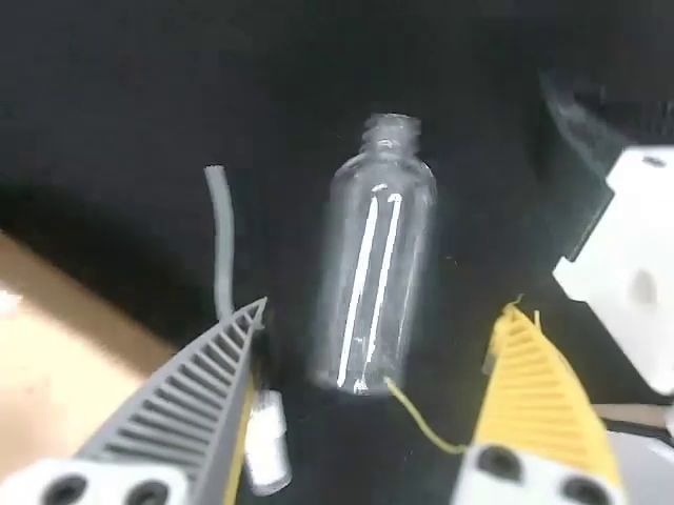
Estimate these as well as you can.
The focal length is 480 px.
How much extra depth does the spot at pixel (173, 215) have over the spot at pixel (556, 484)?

Something like 15.7 cm.

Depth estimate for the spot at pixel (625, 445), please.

Roughly 23.1 cm.

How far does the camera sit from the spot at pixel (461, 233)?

Maybe 23.6 cm.

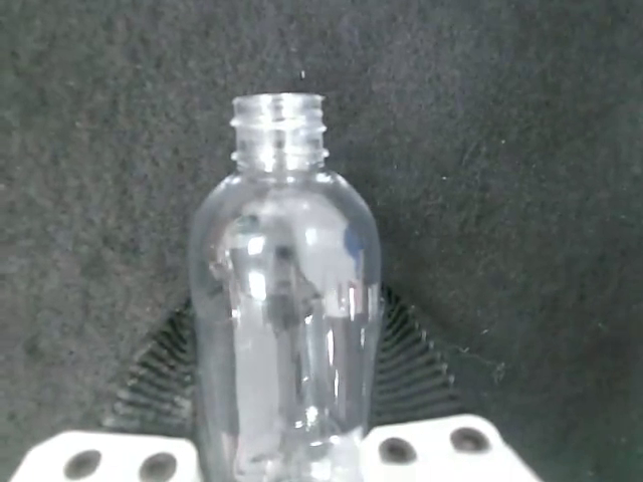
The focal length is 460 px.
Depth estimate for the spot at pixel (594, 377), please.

Roughly 13.8 cm.

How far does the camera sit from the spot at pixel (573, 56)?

Maybe 11.8 cm.

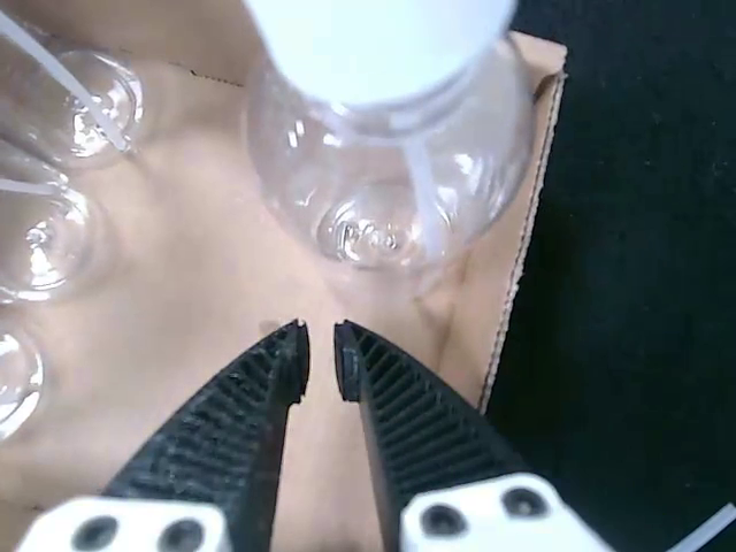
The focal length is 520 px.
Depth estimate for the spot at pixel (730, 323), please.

Roughly 15.1 cm.

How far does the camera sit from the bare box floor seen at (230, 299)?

Maybe 16.1 cm.

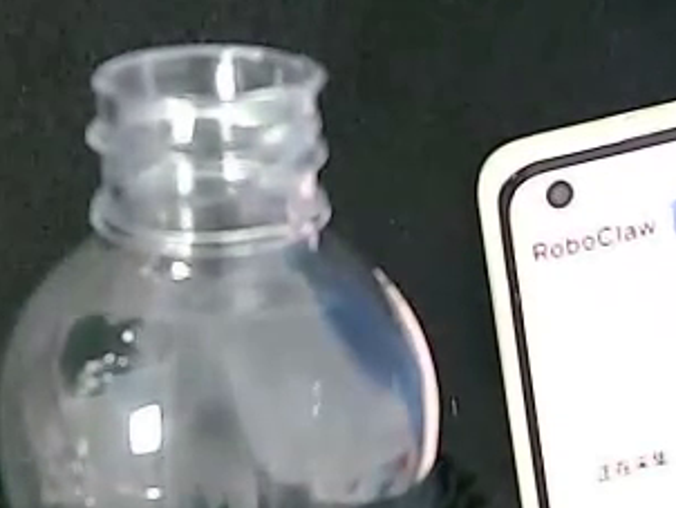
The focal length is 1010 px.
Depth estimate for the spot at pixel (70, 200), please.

Roughly 18.2 cm.

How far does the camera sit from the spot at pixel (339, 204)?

Maybe 19.1 cm.

